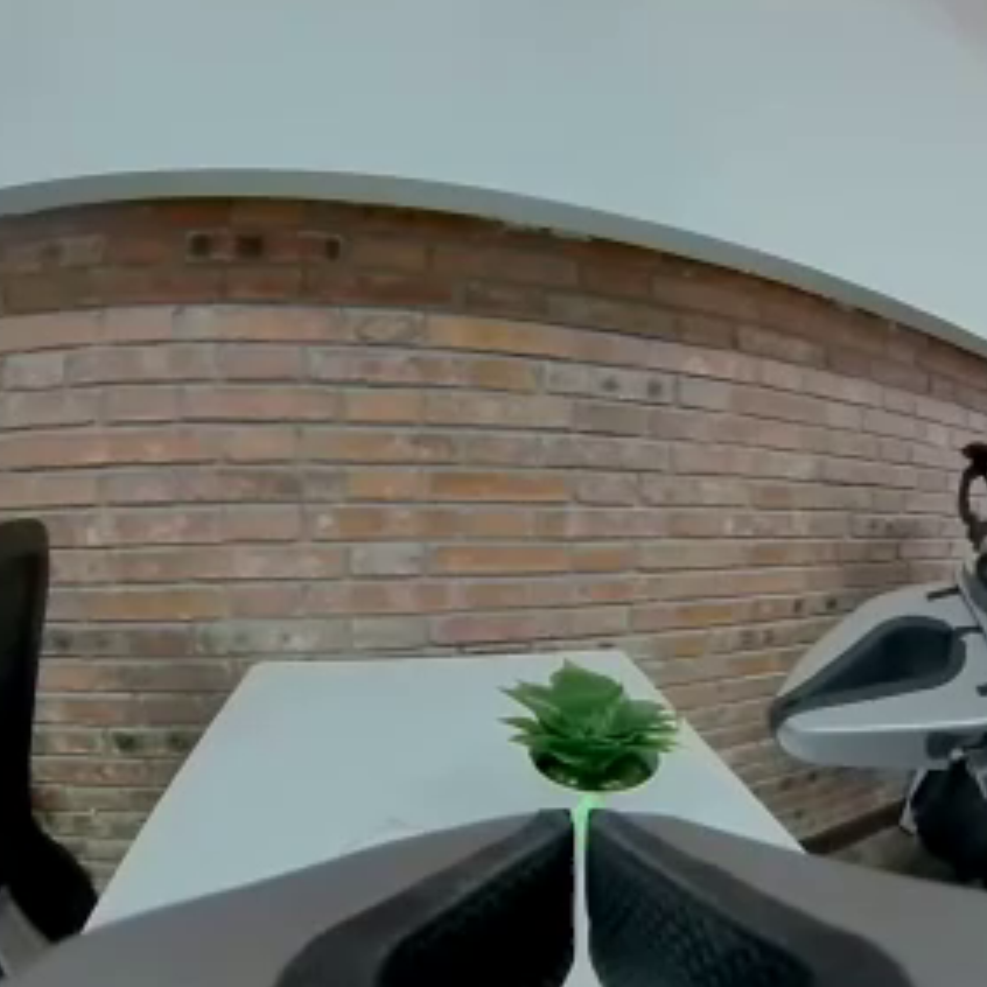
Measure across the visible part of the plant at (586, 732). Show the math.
True size ≈ 13.2 cm
Edges: (513, 690), (653, 770)
Size in the image = √((653 - 513)² + (770 - 690)²) = 161 px
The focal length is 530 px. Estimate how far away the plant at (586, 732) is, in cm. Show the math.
Distance from the camera = focal length × true size / size in the image = 530 × 13.2 / 161 = 43.5 cm
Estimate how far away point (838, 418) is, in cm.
104.9
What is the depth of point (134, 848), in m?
0.355
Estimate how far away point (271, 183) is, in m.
0.559
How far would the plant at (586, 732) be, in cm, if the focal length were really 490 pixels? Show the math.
Distance from the camera = focal length × true size / size in the image = 490 × 13.2 / 161 = 40.2 cm
